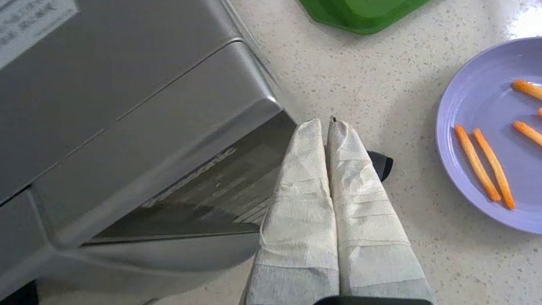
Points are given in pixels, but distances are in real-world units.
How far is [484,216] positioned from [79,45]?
37.1 centimetres

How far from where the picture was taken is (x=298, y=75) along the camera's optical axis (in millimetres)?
432

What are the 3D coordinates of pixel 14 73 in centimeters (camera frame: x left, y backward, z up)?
(11.7, -16.3, 3.6)

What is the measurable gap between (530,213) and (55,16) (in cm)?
40.6

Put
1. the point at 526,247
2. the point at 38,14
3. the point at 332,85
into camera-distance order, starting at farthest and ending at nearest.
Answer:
the point at 332,85 → the point at 526,247 → the point at 38,14

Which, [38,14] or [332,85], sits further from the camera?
[332,85]

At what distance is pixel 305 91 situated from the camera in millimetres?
425

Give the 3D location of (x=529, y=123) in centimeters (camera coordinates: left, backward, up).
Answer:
(-27.1, -34.6, 3.1)

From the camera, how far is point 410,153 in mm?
373

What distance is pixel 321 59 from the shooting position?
0.428 metres

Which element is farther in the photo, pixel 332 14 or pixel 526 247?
pixel 332 14

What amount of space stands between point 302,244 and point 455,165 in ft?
1.056

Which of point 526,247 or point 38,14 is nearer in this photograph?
point 38,14

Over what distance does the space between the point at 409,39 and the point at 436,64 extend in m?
0.045

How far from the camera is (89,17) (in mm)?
156

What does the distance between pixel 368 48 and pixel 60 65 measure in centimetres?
34.5

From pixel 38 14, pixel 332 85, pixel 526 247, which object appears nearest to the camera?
pixel 38 14

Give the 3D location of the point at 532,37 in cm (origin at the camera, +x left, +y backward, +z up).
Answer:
(-27.3, -34.3, 12.0)

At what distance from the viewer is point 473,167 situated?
0.342m

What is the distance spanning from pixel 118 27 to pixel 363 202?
124 millimetres

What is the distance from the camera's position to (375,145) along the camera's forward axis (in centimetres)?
38.5

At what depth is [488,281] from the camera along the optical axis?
32.6cm

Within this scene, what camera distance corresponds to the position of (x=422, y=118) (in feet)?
1.237
